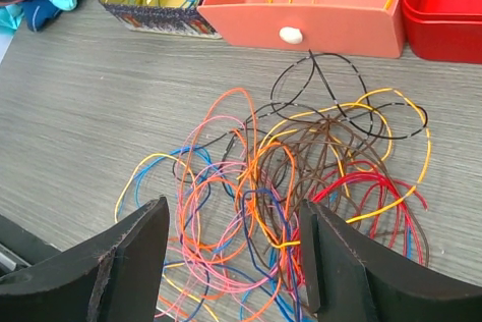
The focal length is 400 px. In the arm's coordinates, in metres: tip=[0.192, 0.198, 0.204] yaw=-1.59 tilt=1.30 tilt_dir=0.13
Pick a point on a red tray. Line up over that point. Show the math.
Red tray: at (458, 17)
Where the gripper would land: (357, 271)
Error right in the picture ≈ 0.099 m
Error up in the picture ≈ 0.155 m
Picture right, in the arm's axes = (cos(yaw), sin(yaw)) = (cos(-1.59), sin(-1.59)) = (-0.019, -1.000)
Picture up, in the arm's axes = (-sin(yaw), cos(yaw)) = (1.000, -0.019)
Move = error right × picture right + error up × picture up = 0.099 × (-0.019, -1.000) + 0.155 × (1.000, -0.019) = (0.153, -0.102) m
Goal = tip + move = (0.192, 0.198) + (0.153, -0.102) = (0.345, 0.096) m
Length of the move = √(0.153² + (-0.102)²) = 0.184 m
Lined up before moving (within 0.02 m)? 0.184 ≥ 0.02, so no
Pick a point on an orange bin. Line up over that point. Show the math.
Orange bin: at (299, 14)
Where the gripper would land: (357, 271)
Error right in the picture ≈ -0.010 m
Error up in the picture ≈ 0.199 m
Picture right, in the arm's axes = (cos(yaw), sin(yaw)) = (cos(-1.59), sin(-1.59)) = (-0.019, -1.000)
Picture up, in the arm's axes = (-sin(yaw), cos(yaw)) = (1.000, -0.019)
Move = error right × picture right + error up × picture up = -0.010 × (-0.019, -1.000) + 0.199 × (1.000, -0.019) = (0.199, 0.006) m
Goal = tip + move = (0.192, 0.198) + (0.199, 0.006) = (0.391, 0.204) m
Length of the move = √(0.199² + 0.006²) = 0.199 m
Lined up before moving (within 0.02 m)? 0.199 ≥ 0.02, so no
